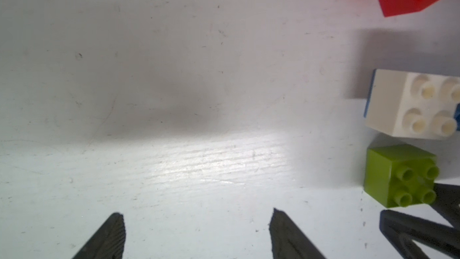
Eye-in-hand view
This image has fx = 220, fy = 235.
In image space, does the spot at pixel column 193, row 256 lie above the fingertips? No.
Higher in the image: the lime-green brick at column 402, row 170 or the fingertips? The lime-green brick at column 402, row 170 is higher in the image.
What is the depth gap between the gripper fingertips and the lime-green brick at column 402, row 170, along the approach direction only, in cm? Around 4.2cm forward.
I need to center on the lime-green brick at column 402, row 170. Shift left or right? Right, I think.
